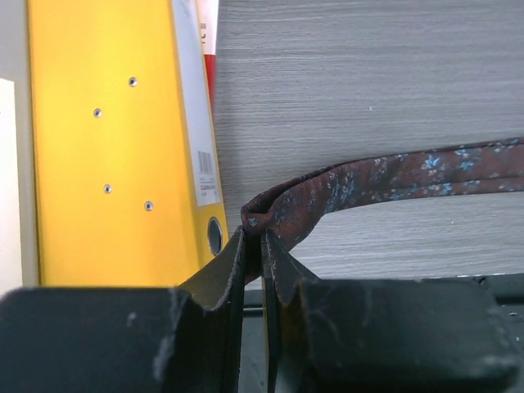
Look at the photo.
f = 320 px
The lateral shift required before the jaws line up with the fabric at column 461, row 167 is 7.9 inches to the right.
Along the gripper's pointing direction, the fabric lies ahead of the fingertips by 5.5 inches.
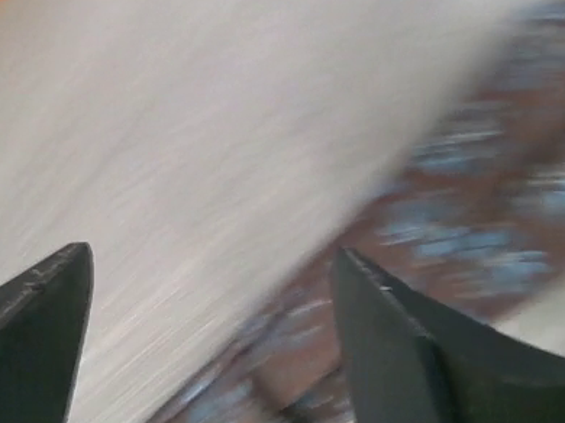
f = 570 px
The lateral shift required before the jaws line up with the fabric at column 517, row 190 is 4.3 inches to the right.
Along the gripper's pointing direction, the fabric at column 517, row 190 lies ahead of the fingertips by 1.9 inches.
